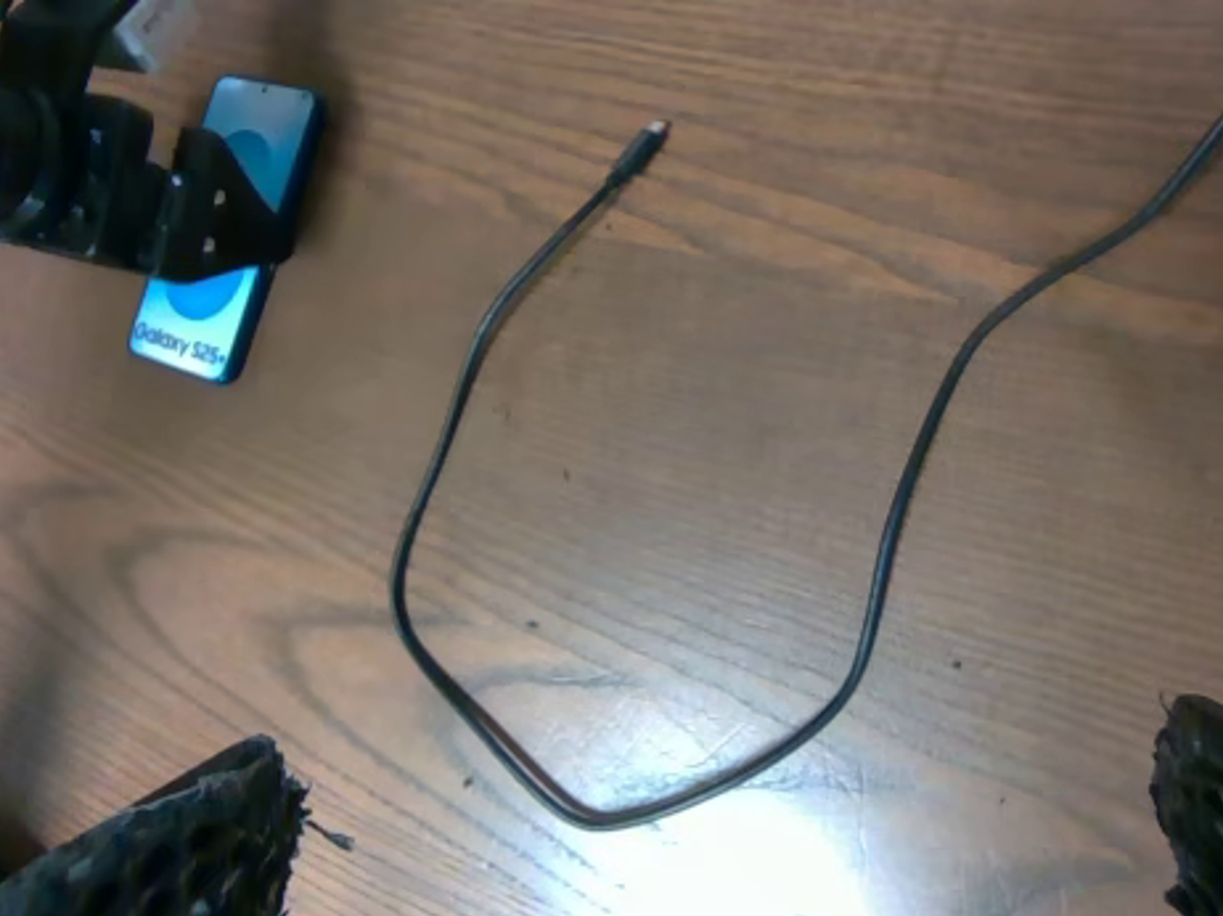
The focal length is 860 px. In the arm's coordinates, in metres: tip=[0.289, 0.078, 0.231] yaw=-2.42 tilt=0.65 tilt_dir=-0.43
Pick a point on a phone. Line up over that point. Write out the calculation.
Phone: pixel (194, 321)
Going straight down, the gripper lands at: (888, 666)
Gap right in the image: about -0.339 m
Gap up in the image: about 0.161 m
Image right, in the arm's axes = (cos(yaw), sin(yaw)) = (cos(-2.42), sin(-2.42)) = (-0.751, -0.661)
Image up, in the arm's axes = (-sin(yaw), cos(yaw)) = (0.661, -0.751)
Move = gap right * image right + gap up * image up = -0.339 * (-0.751, -0.661) + 0.161 * (0.661, -0.751) = (0.361, 0.103) m
New position = tip + move = (0.289, 0.078) + (0.361, 0.103) = (0.650, 0.181) m
Length of the move = sqrt(0.361^2 + 0.103^2) = 0.375 m
Already lined up (within 0.02 m)? 0.375 >= 0.02, so no
